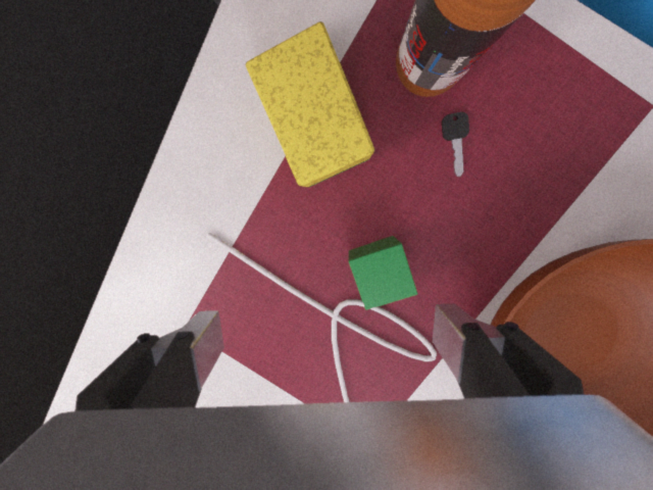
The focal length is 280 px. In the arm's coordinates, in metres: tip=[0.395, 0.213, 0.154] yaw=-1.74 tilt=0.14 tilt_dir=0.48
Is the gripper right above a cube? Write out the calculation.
Cube: at (382, 273)
Going straight down, the gripper lands at: (336, 267)
Offset right in the picture ~ 0.035 m
Offset up in the picture ~ 0.006 m (as if seen from straight overhead; perspective puts the point's pixel below the landing spot)
Picture right, in the arm's axes = (cos(yaw), sin(yaw)) = (cos(-1.74), sin(-1.74)) = (-0.168, -0.986)
Picture up, in the arm's axes = (-sin(yaw), cos(yaw)) = (0.986, -0.168)
Move = offset right * picture right + offset up * picture up = 0.035 * (-0.168, -0.986) + 0.006 * (0.986, -0.168) = (0.000, -0.036) m
New position = tip + move = (0.395, 0.213) + (0.000, -0.036) = (0.395, 0.177) m
Length of the move = sqrt(0.000**2 + (-0.036)**2) = 0.036 m
Lined up (within 0.02 m)? 0.036 >= 0.02, so no
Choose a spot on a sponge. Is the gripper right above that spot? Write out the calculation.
Sponge: at (310, 106)
Going straight down, the gripper lands at: (336, 267)
Offset right in the picture ~ -0.012 m
Offset up in the picture ~ 0.121 m
Picture right, in the arm's axes = (cos(yaw), sin(yaw)) = (cos(-1.74), sin(-1.74)) = (-0.168, -0.986)
Picture up, in the arm's axes = (-sin(yaw), cos(yaw)) = (0.986, -0.168)
Move = offset right * picture right + offset up * picture up = -0.012 * (-0.168, -0.986) + 0.121 * (0.986, -0.168) = (0.121, -0.008) m
New position = tip + move = (0.395, 0.213) + (0.121, -0.008) = (0.516, 0.205) m
Length of the move = sqrt(0.121**2 + (-0.008)**2) = 0.121 m
Lined up (within 0.02 m)? 0.121 >= 0.02, so no
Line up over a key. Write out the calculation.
Key: at (455, 137)
Going straight down, the gripper lands at: (336, 267)
Offset right in the picture ~ 0.094 m
Offset up in the picture ~ 0.103 m
Picture right, in the arm's axes = (cos(yaw), sin(yaw)) = (cos(-1.74), sin(-1.74)) = (-0.168, -0.986)
Picture up, in the arm's axes = (-sin(yaw), cos(yaw)) = (0.986, -0.168)
Move = offset right * picture right + offset up * picture up = 0.094 * (-0.168, -0.986) + 0.103 * (0.986, -0.168) = (0.086, -0.110) m
New position = tip + move = (0.395, 0.213) + (0.086, -0.110) = (0.481, 0.103) m
Length of the move = sqrt(0.086**2 + (-0.110)**2) = 0.140 m
Lined up already (within 0.02 m)? 0.140 >= 0.02, so no
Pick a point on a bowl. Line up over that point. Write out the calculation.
Bowl: at (595, 321)
Going straight down, the gripper lands at: (336, 267)
Offset right in the picture ~ 0.214 m
Offset up in the picture ~ -0.048 m
Picture right, in the arm's axes = (cos(yaw), sin(yaw)) = (cos(-1.74), sin(-1.74)) = (-0.168, -0.986)
Picture up, in the arm's axes = (-sin(yaw), cos(yaw)) = (0.986, -0.168)
Move = offset right * picture right + offset up * picture up = 0.214 * (-0.168, -0.986) + (-0.048) * (0.986, -0.168) = (-0.083, -0.203) m
New position = tip + move = (0.395, 0.213) + (-0.083, -0.203) = (0.312, 0.010) m
Length of the move = sqrt((-0.083)**2 + (-0.203)**2) = 0.219 m
Lined up already (within 0.02 m)? 0.219 >= 0.02, so no
